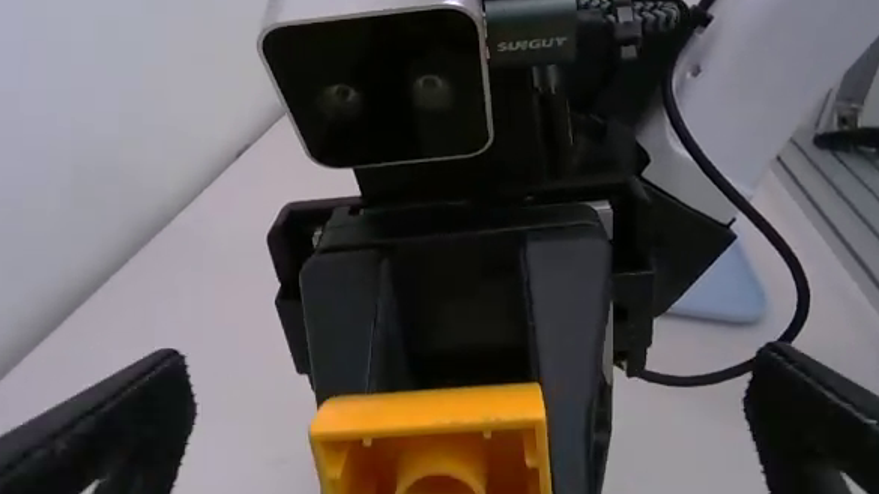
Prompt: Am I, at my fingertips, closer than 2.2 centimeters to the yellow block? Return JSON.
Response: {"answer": true}

